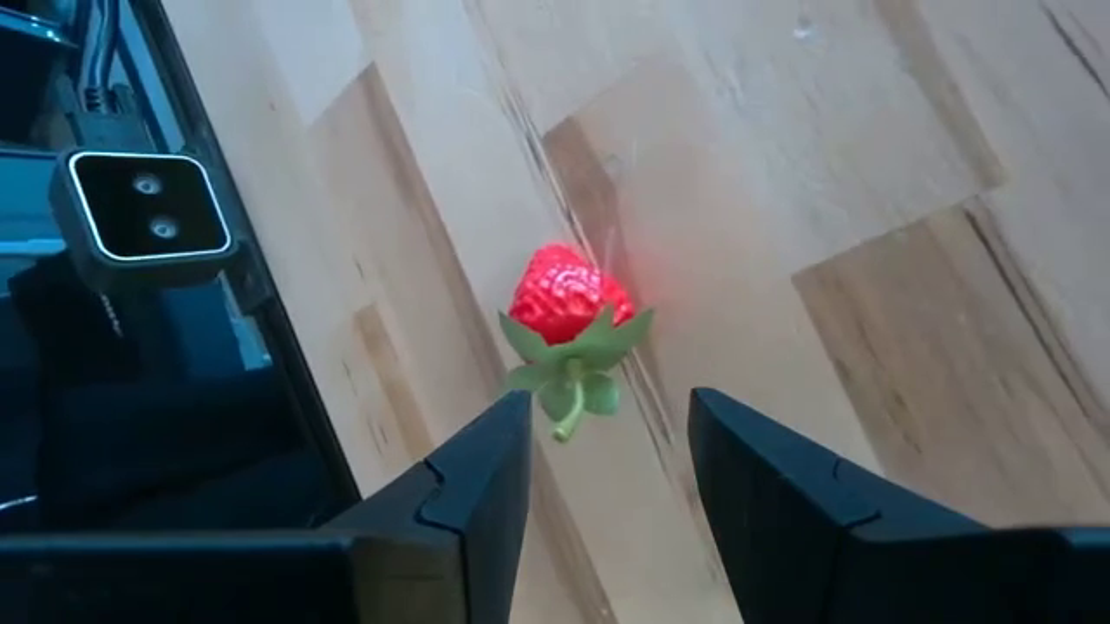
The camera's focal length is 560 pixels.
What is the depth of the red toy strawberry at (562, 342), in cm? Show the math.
True size ≈ 2.9 cm
Endpoints: (508, 314), (611, 367)
Apparent size = √((611 - 508)² + (367 - 314)²) = 116 px
Distance = focal length × true size / apparent size = 560 × 2.9 / 116 = 14.0 cm
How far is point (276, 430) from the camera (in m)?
0.817
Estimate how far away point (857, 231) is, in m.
0.119
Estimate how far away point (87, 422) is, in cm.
67.4
